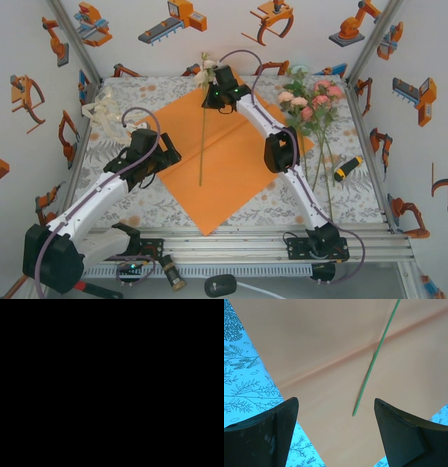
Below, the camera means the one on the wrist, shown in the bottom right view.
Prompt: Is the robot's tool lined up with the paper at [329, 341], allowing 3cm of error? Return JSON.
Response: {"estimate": true}

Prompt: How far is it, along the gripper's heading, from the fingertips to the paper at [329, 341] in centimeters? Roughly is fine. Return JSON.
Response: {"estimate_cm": 13}

